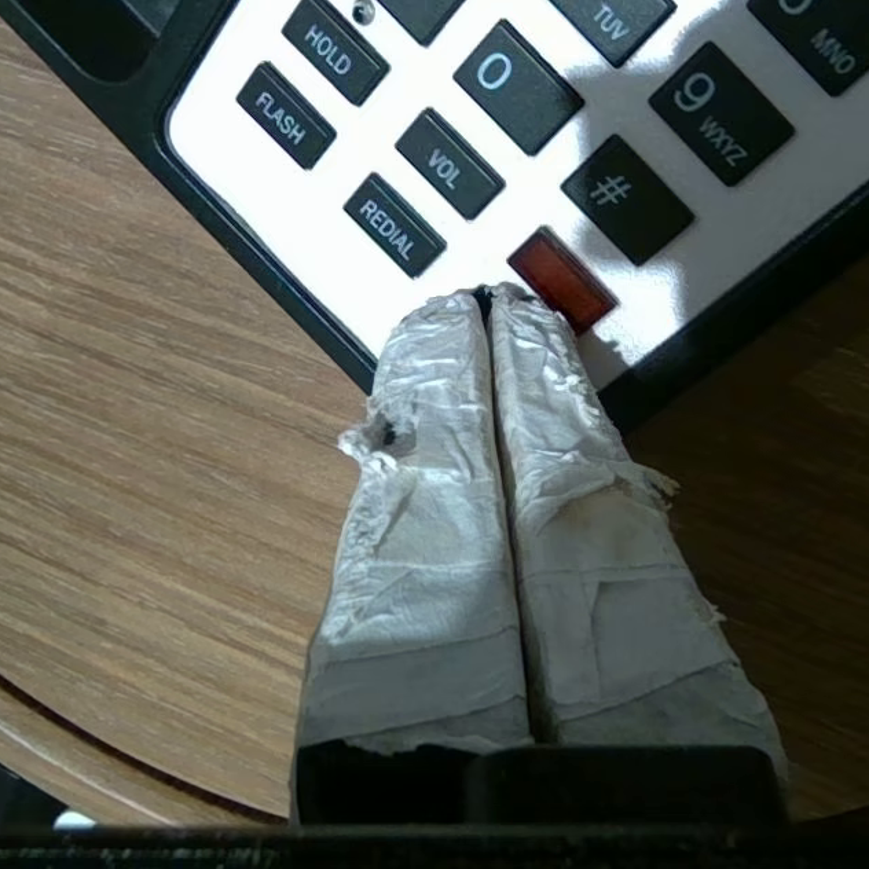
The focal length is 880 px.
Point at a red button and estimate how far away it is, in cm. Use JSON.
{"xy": [546, 266], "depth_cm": 11.6}
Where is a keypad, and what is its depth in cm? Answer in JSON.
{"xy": [613, 4], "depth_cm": 10.1}
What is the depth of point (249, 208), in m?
0.129
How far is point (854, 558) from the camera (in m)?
0.146
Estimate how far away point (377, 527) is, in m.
0.088
